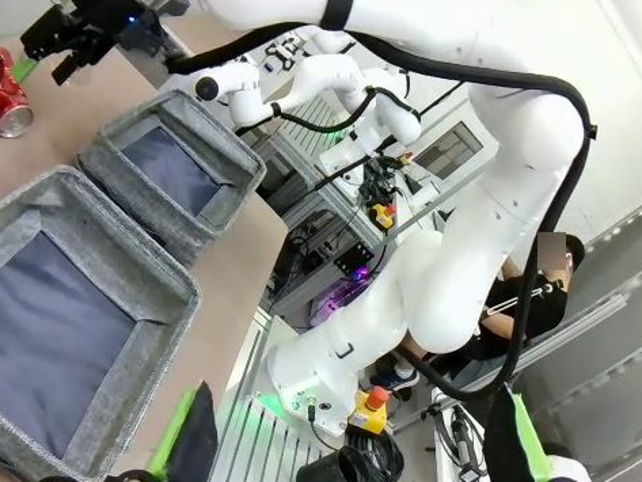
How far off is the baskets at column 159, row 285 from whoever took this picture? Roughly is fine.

55 cm

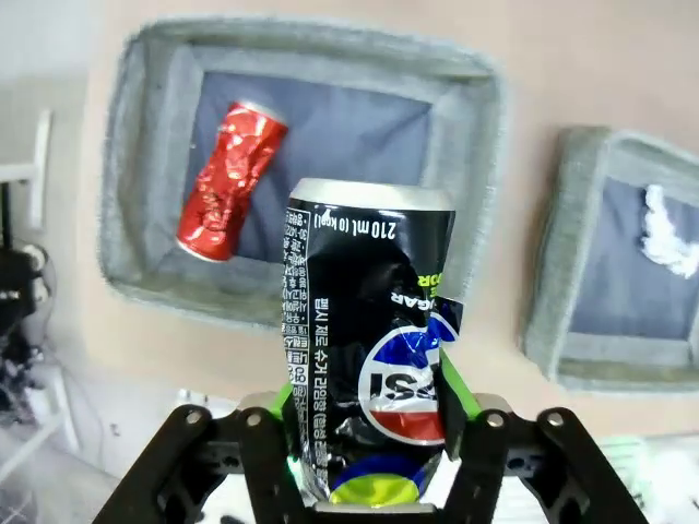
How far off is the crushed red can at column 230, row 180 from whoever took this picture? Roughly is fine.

29 cm

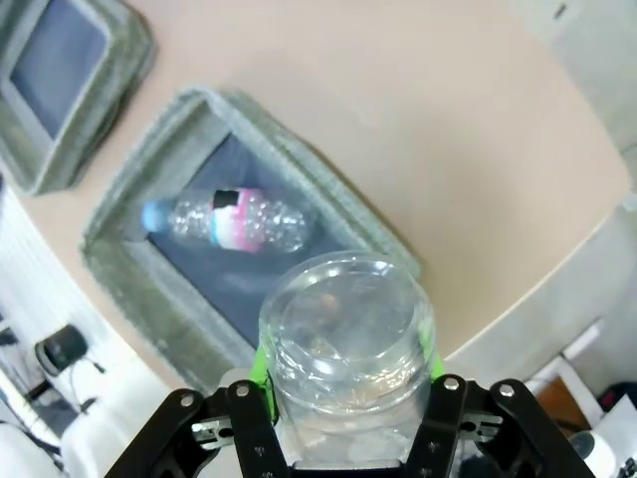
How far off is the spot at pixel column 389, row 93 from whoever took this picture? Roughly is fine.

31 cm

